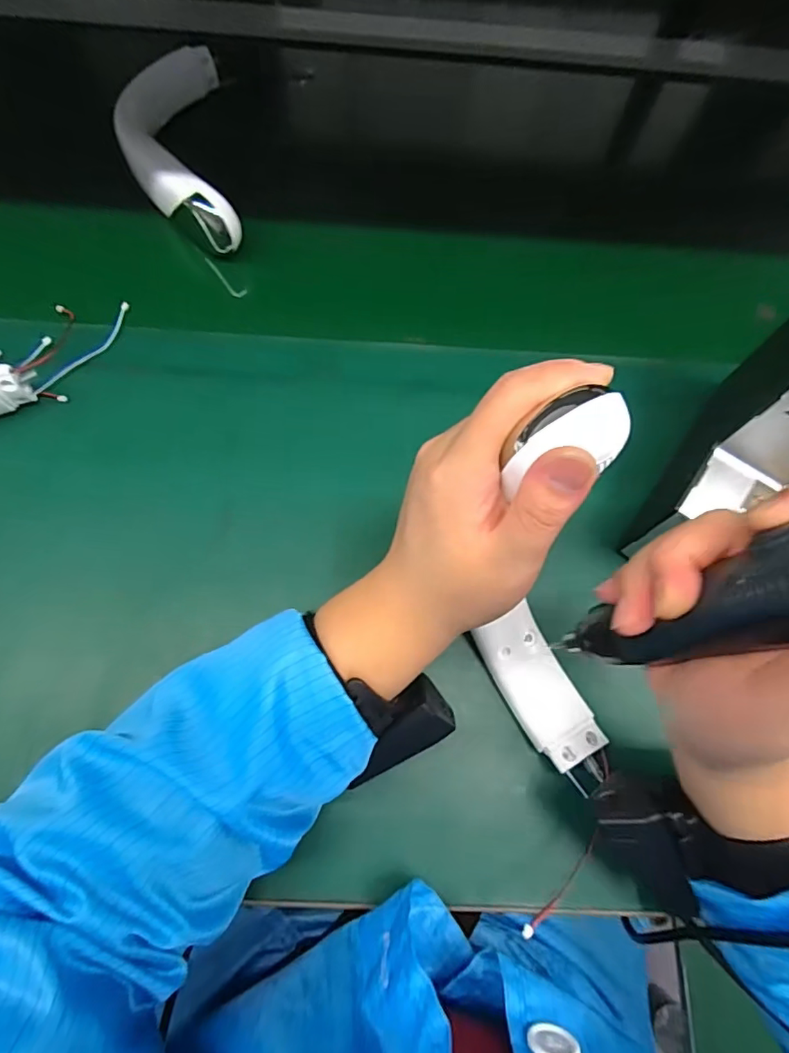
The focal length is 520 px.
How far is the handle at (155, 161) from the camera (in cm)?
47.0
